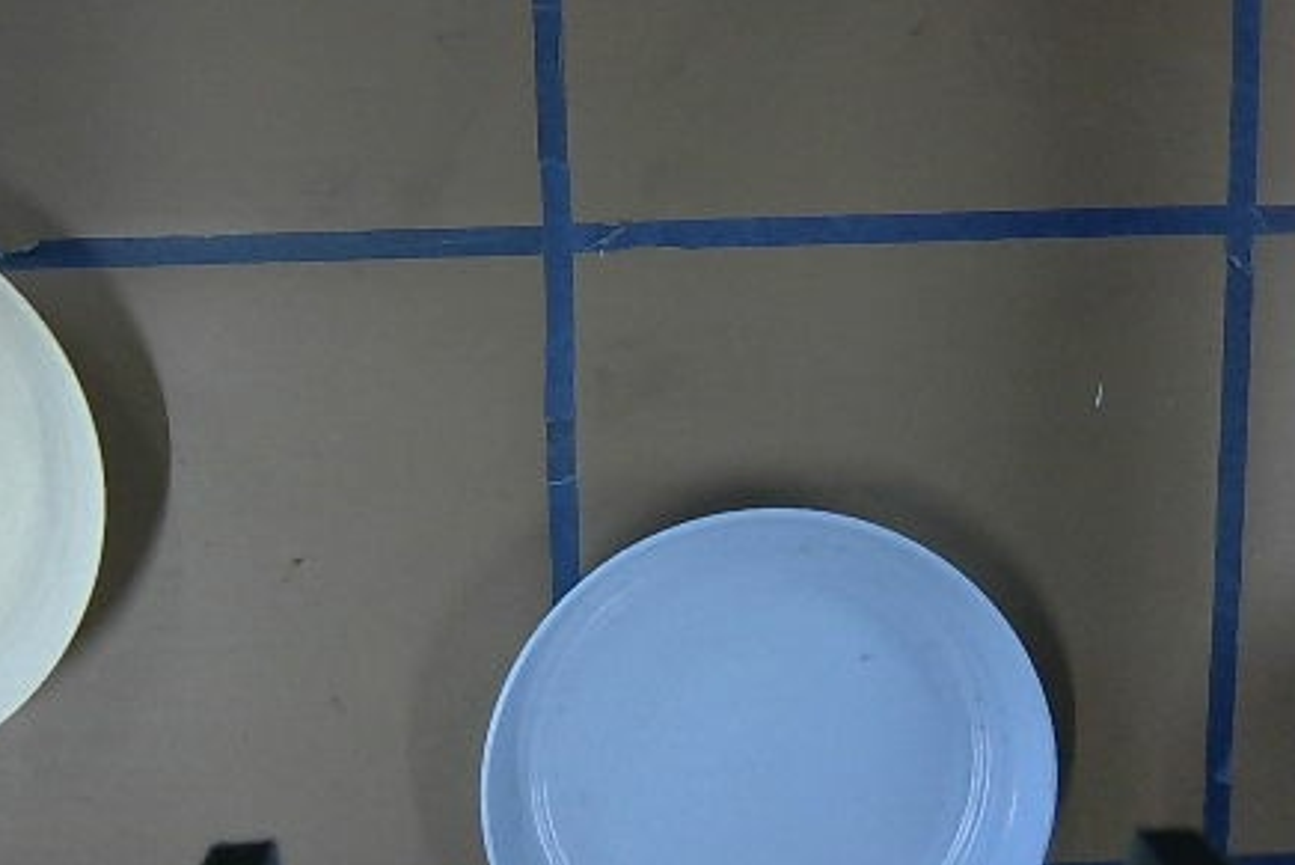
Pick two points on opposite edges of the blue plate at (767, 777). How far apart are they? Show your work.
Actual span ~ 20.0 cm
Edges: (482, 784), (1055, 784)
Span in the image = 1055 - 482 = 573 px
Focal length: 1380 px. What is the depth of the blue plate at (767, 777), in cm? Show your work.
Distance = focal length * actual span / span in the image = 1380 * 20.0 / 573 = 48.2 cm
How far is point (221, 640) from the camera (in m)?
0.49
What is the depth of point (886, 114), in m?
0.48
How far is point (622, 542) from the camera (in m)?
0.49
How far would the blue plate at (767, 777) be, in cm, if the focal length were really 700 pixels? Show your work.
Distance = focal length * actual span / span in the image = 700 * 20.0 / 573 = 24.4 cm
